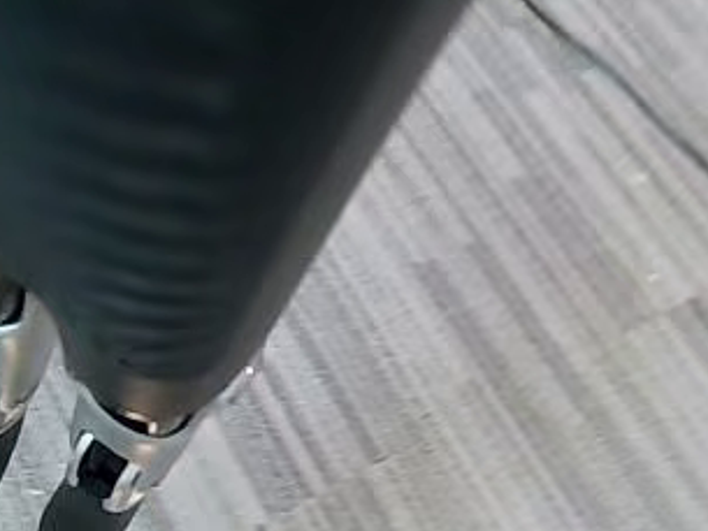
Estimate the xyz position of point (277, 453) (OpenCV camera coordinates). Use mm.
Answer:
(-64, 161, 612)

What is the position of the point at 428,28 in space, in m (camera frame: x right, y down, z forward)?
(0.005, -0.017, 0.061)

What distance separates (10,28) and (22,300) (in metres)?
0.040

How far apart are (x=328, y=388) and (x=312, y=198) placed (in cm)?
59.1

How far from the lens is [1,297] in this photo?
82 mm

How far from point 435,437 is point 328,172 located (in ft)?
2.035

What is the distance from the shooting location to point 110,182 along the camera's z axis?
2.40 inches

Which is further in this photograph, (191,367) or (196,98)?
(191,367)

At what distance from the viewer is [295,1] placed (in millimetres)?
53

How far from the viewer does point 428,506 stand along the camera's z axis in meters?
0.628

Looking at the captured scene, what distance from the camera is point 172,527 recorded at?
22.32 inches

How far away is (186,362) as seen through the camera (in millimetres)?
78

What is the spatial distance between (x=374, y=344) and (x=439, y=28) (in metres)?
0.635

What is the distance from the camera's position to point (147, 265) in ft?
0.217

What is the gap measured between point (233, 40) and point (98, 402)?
2.04 inches

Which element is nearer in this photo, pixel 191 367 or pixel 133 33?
pixel 133 33

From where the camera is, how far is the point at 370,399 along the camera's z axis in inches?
26.03

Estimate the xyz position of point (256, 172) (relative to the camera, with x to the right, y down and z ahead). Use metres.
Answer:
(-0.008, -0.007, 0.062)

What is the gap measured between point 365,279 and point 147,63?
0.670 m

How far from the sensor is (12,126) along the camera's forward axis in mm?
59
